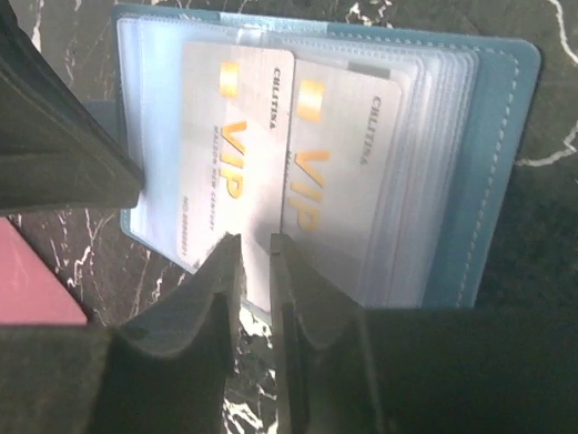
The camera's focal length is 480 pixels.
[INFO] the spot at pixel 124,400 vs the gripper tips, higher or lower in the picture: Lower.
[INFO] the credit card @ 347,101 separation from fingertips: 0.053 m.
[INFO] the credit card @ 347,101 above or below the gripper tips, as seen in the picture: Above.
